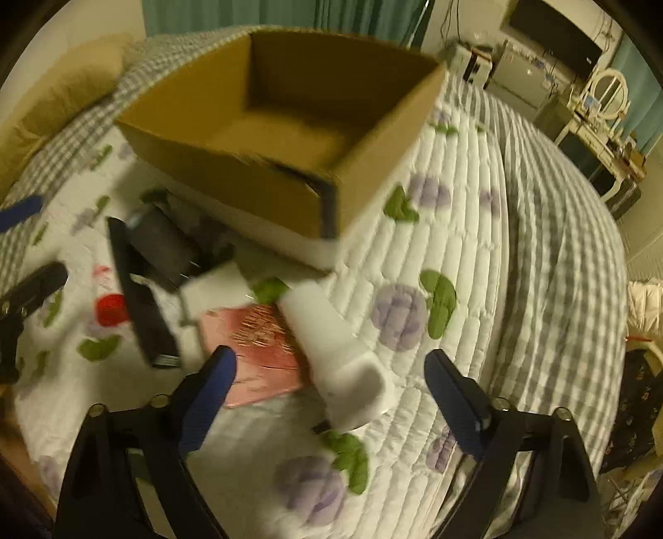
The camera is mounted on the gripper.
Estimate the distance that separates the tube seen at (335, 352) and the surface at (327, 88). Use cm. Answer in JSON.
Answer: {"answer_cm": 26.1}
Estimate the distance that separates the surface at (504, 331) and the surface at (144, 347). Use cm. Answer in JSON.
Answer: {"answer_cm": 26.2}
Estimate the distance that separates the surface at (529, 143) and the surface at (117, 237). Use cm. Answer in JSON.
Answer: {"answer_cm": 57.4}
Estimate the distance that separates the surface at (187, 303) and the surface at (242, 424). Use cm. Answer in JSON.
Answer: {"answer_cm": 9.9}
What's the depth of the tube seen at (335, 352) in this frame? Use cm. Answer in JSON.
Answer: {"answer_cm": 14.6}
